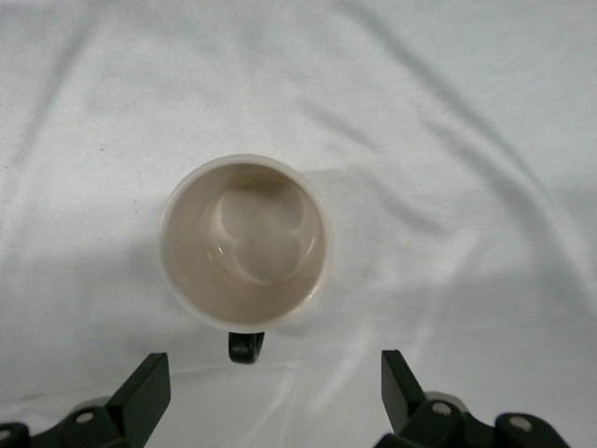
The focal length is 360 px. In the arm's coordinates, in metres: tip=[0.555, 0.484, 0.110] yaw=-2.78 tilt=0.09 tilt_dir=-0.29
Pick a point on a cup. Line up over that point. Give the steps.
Cup: at (245, 229)
Where the gripper would land: (295, 295)
Offset right in the image ≈ -0.035 m
Offset up in the image ≈ 0.052 m
Image right, in the arm's axes = (cos(yaw), sin(yaw)) = (cos(-2.78), sin(-2.78)) = (-0.935, -0.354)
Image up, in the arm's axes = (-sin(yaw), cos(yaw)) = (0.354, -0.935)
Move = offset right × image right + offset up × image up = -0.035 × (-0.935, -0.354) + 0.052 × (0.354, -0.935) = (0.051, -0.036) m
Goal = tip + move = (0.555, 0.484) + (0.051, -0.036) = (0.606, 0.448) m
Distance to move = √(0.051² + (-0.036)²) = 0.062 m
Already lined up (within 0.02 m)? 0.062 ≥ 0.02, so no
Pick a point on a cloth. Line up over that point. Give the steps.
Cloth: at (436, 120)
Where the gripper would land: (295, 295)
Offset right in the image ≈ 0.104 m
Offset up in the image ≈ 0.128 m
Image right, in the arm's axes = (cos(yaw), sin(yaw)) = (cos(-2.78), sin(-2.78)) = (-0.935, -0.354)
Image up, in the arm's axes = (-sin(yaw), cos(yaw)) = (0.354, -0.935)
Move = offset right × image right + offset up × image up = 0.104 × (-0.935, -0.354) + 0.128 × (0.354, -0.935) = (-0.052, -0.156) m
Goal = tip + move = (0.555, 0.484) + (-0.052, -0.156) = (0.503, 0.328) m
Distance to move = √((-0.052)² + (-0.156)²) = 0.164 m
Already lined up (within 0.02 m)? 0.164 ≥ 0.02, so no
